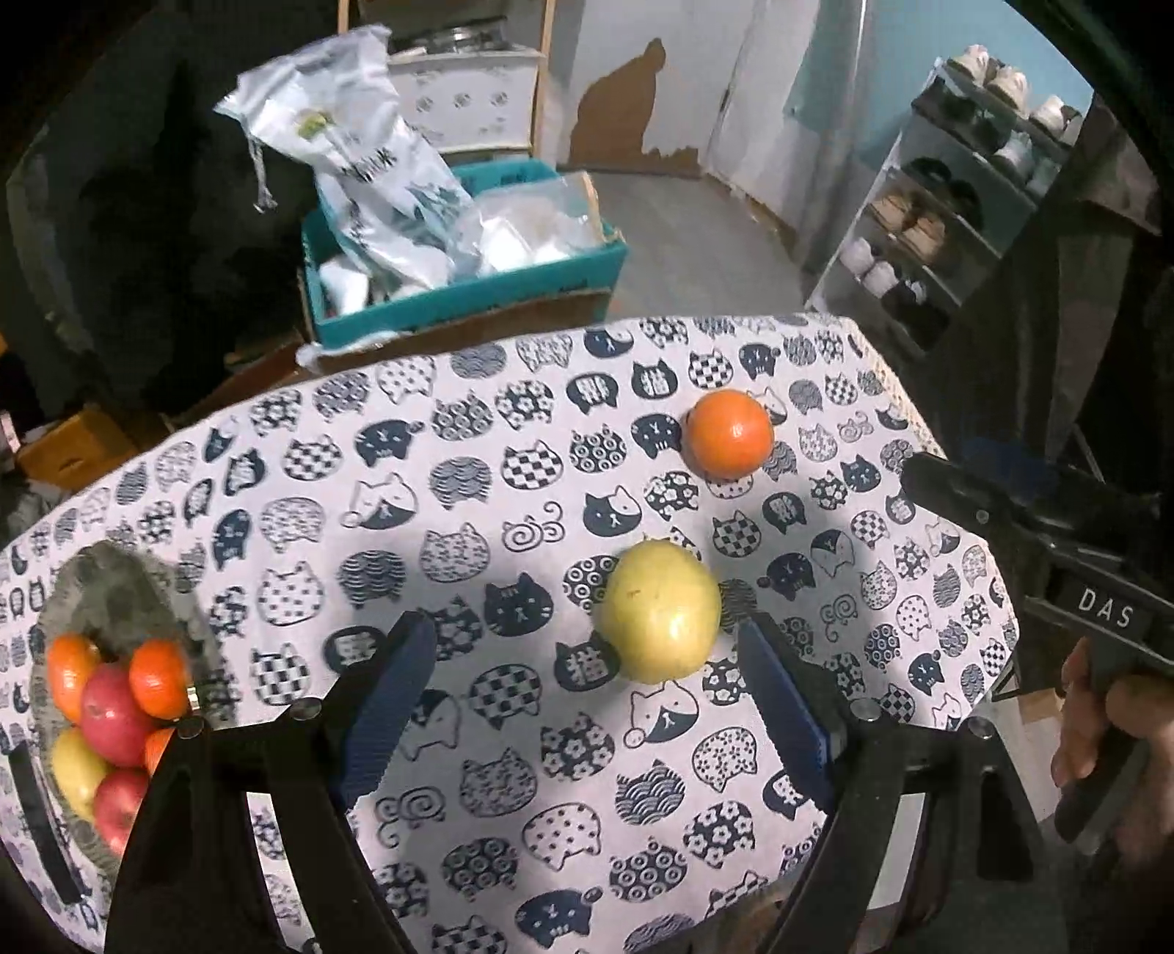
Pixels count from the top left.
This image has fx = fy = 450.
The real width of the yellow-green apple is roughly 7 cm.
Checking the yellow-green apple against the cat-print tablecloth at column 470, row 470, the one with less depth is the yellow-green apple.
The orange has a depth from the camera of 29 cm.
From where the picture was taken, the teal crate is about 40 cm away.
